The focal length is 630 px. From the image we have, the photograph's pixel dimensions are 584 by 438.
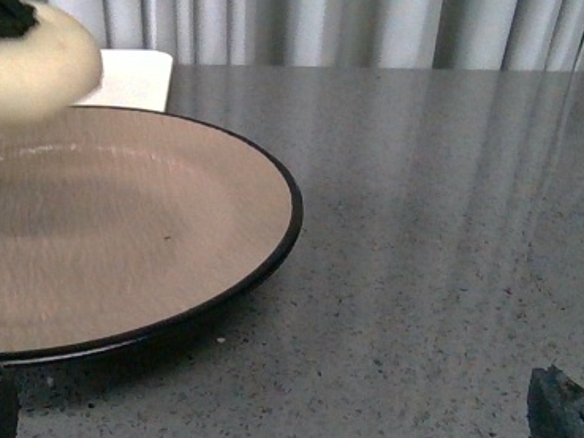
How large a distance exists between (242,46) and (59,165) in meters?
0.369

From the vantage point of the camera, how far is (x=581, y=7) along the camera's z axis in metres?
0.682

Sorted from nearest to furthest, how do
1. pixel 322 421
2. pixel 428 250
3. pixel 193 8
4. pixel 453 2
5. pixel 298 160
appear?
pixel 322 421 → pixel 428 250 → pixel 298 160 → pixel 193 8 → pixel 453 2

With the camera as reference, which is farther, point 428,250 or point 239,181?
point 428,250

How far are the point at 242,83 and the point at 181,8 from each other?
0.358 feet

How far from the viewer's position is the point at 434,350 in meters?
0.276

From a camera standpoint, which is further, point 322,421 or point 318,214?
point 318,214

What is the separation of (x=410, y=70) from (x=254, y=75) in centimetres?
16.8

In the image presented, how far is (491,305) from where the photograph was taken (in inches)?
12.25

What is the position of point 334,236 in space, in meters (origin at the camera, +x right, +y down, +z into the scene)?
(0.023, 0.010, 0.359)

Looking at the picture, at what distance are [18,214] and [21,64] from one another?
9.9 cm

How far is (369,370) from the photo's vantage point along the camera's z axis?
0.851ft

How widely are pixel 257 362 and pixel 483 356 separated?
96 mm

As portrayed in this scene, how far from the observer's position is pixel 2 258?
27.7cm

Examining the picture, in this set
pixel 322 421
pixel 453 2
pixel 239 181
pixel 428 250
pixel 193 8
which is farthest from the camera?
pixel 453 2

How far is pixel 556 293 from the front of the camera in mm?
326

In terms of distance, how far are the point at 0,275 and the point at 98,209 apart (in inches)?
2.57

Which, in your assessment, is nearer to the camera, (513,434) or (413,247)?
(513,434)

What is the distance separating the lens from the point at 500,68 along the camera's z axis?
71.9 cm

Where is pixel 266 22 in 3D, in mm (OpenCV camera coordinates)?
(-28, -206, 674)

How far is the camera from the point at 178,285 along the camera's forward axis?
24.4 cm

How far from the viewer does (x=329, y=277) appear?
0.321m

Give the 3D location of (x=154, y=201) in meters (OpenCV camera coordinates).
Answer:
(-0.071, -0.009, 0.321)
